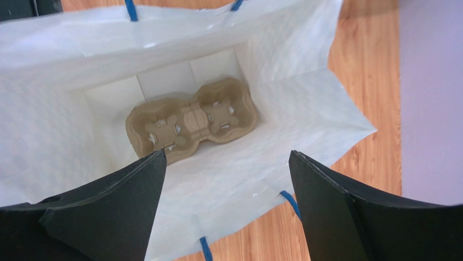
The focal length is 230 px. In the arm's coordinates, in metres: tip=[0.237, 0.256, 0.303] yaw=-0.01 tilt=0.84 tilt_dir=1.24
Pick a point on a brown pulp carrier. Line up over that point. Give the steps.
Brown pulp carrier: pixel (190, 119)
Going straight down, the gripper lands at: (178, 124)
Offset right in the image ≈ 0.019 m
Offset up in the image ≈ 0.009 m
Image right, in the arm's axes = (cos(yaw), sin(yaw)) = (cos(-0.01), sin(-0.01)) = (1.000, -0.010)
Image up, in the arm's axes = (-sin(yaw), cos(yaw)) = (0.010, 1.000)
Move = offset right × image right + offset up × image up = 0.019 × (1.000, -0.010) + 0.009 × (0.010, 1.000) = (0.019, 0.009) m
Goal = tip + move = (0.237, 0.256) + (0.019, 0.009) = (0.256, 0.265) m
Length of the move = √(0.019² + 0.009²) = 0.021 m
Lined up already (within 0.02 m)? 0.021 ≥ 0.02, so no
